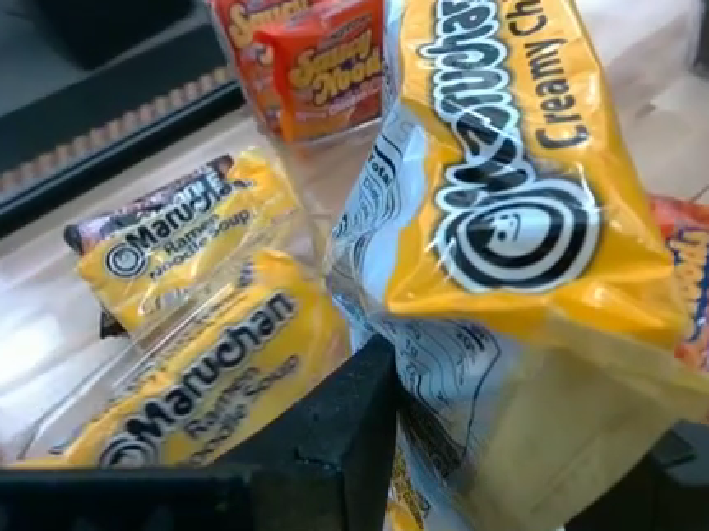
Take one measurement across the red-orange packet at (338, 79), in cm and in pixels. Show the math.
Physical span ~ 9.7 cm
Edge pixels: (318, 3), (351, 127)
Apparent span = sqrt((351 - 318)**2 + (127 - 3)**2) = 128 px
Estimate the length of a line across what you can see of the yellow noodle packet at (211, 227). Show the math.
Physical span ~ 12.9 cm
Edge pixels: (89, 283), (291, 191)
Apparent span = sqrt((291 - 89)**2 + (283 - 191)**2) = 222 px
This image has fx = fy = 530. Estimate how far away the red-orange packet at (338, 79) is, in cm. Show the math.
Distance = focal length * physical span / apparent span = 530 * 9.7 / 128 = 40.2 cm
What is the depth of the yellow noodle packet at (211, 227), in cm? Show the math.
Distance = focal length * physical span / apparent span = 530 * 12.9 / 222 = 30.8 cm
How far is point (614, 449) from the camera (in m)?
0.061
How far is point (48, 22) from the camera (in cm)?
219.3
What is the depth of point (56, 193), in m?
0.442
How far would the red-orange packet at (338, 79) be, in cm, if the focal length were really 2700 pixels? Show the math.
Distance = focal length * physical span / apparent span = 2700 * 9.7 / 128 = 204.6 cm
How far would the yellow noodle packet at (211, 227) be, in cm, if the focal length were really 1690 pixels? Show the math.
Distance = focal length * physical span / apparent span = 1690 * 12.9 / 222 = 98.2 cm
